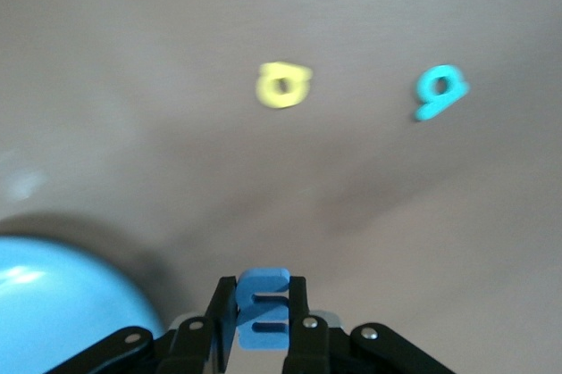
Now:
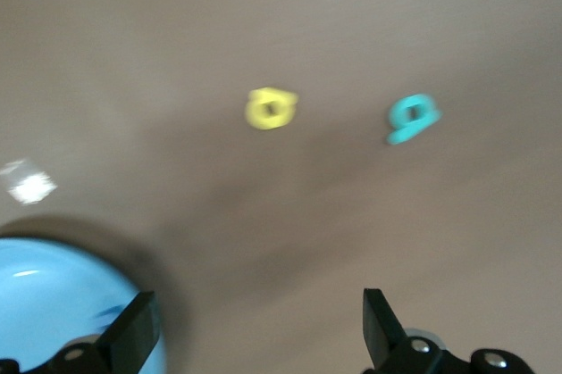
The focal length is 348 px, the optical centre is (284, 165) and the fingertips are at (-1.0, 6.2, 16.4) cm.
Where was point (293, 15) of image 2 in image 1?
out of view
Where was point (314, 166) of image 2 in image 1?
[331, 148]
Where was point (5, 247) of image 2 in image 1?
out of view
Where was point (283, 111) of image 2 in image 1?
[296, 87]
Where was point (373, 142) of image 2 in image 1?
[396, 119]
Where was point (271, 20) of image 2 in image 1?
out of view
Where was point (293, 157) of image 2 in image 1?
[308, 139]
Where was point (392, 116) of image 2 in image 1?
[418, 88]
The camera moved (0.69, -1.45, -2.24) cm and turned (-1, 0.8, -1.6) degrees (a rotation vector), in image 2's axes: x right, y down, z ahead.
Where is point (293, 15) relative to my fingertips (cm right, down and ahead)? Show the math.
Match in image 1: out of view, so can't triangulate
Depth by eye ~ 22.1 cm
Right of the camera = (x - centre x) * depth / focal length = (293 - 284) * 22.1 / 348 = 0.6 cm
Down from the camera = (y - centre y) * depth / focal length = (15 - 165) * 22.1 / 348 = -9.5 cm
Offset = (right, down, depth) - fingertips = (0.6, -9.5, 22.1) - (-1.0, 6.2, 16.4) = (1.6, -15.7, 5.7) cm
Between the fingers? no
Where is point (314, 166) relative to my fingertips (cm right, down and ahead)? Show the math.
Match in image 1: (331, 148)
Lens distortion: small
Without the rotation = (331, 148) rotated by (1, -0.8, 1.6) degrees = (327, 143)
Shift in y = 143 - 166 = -23 px
Pixels from centre = 143 - 165 = -22 px
Depth = (focal length * move down - pixels from centre * move ahead) / shift = (348 * (-1.45) - (-22) * (-2.24)) / (-23) = (-504.6 - 49.28) / (-23) = -553.88 / (-23) = 24.1 cm
Right of the camera = (x - centre x) * depth / focal length = (314 - 284) * 24.1 / 348 = 2.1 cm
Down from the camera = (y - centre y) * depth / focal length = (166 - 165) * 24.1 / 348 = 0.1 cm
Offset = (right, down, depth) - fingertips = (2.1, 0.1, 24.1) - (-1.0, 6.2, 16.4) = (3.1, -6.1, 7.7) cm
Between the fingers? no
